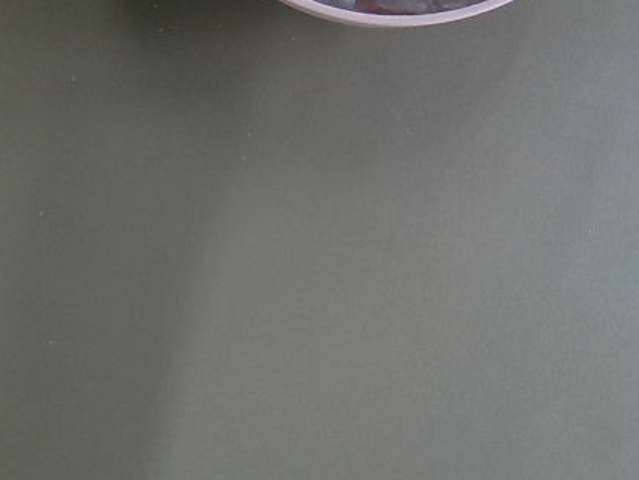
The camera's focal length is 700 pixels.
measured depth of the spot at 208,56 (centimetres)	34
measured depth of the spot at 169,360 (centimetres)	35
measured depth of the spot at 322,125 (centimetres)	34
